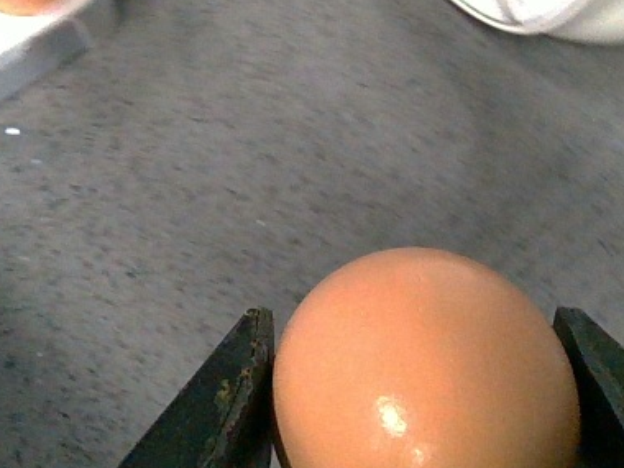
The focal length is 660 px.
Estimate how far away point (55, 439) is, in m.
0.21
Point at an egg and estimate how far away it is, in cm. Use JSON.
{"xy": [426, 404], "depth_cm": 7.4}
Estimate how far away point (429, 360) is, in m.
0.08
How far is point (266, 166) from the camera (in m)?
0.26
